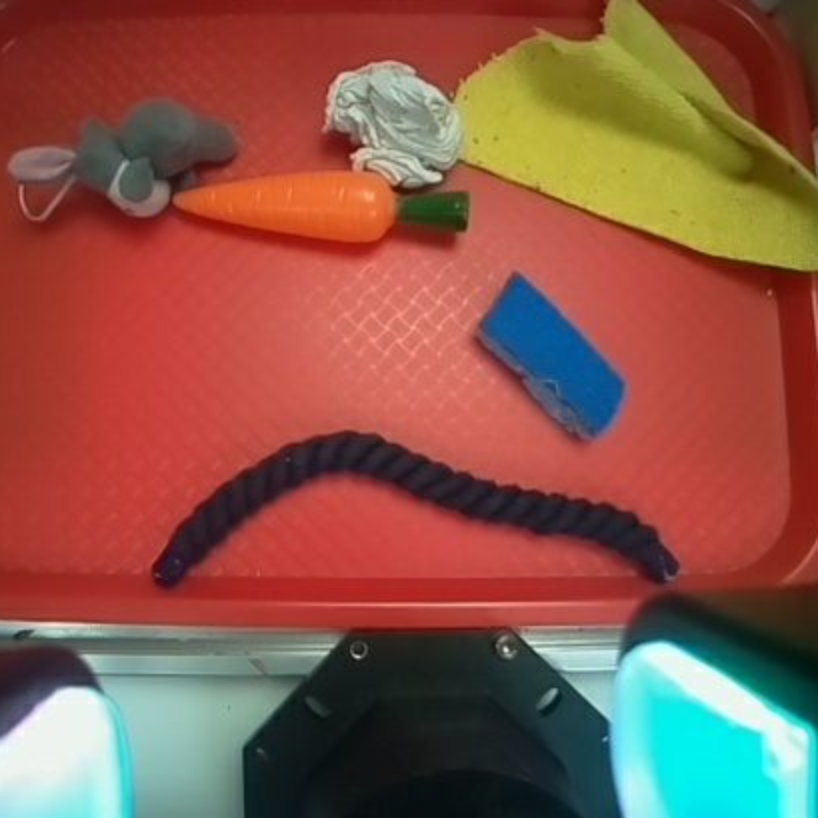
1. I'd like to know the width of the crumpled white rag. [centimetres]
About 6.2 cm across.
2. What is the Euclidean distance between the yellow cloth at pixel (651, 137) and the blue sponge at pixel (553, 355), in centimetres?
Around 12.3 cm, point to point.
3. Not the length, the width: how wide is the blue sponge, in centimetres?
Maybe 3.3 cm.
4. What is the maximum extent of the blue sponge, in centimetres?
7.0 cm.
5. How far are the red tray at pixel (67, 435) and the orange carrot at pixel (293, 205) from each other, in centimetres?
Close to 14.3 cm.
